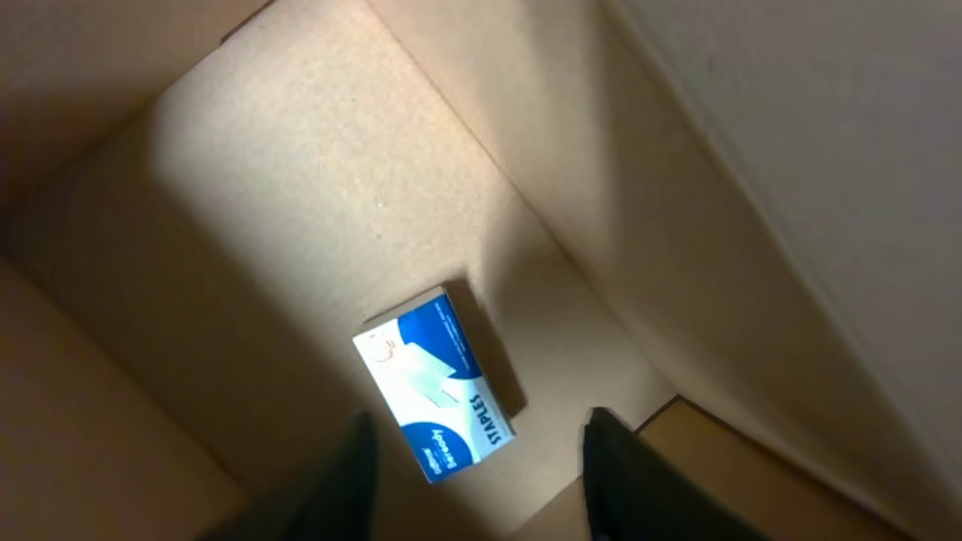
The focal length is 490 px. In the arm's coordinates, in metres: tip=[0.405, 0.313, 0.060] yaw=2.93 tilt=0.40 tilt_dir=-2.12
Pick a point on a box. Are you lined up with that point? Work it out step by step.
Box: pixel (412, 343)
Spot straight below the gripper: (453, 377)
Gap right in the image ≈ -0.012 m
Gap up in the image ≈ 0.011 m
Image right, in the arm's axes = (cos(yaw), sin(yaw)) = (cos(2.93), sin(2.93)) = (-0.978, 0.210)
Image up, in the arm's axes = (-sin(yaw), cos(yaw)) = (-0.210, -0.978)
Move = gap right · image right + gap up · image up = -0.012 · (-0.978, 0.210) + 0.011 · (-0.210, -0.978) = (0.009, -0.013) m
Target = tip + move = (0.405, 0.313) + (0.009, -0.013) = (0.414, 0.300) m
Distance to move = √(0.009² + (-0.013)²) = 0.016 m
Lined up (within 0.02 m)? 0.016 < 0.02, so yes
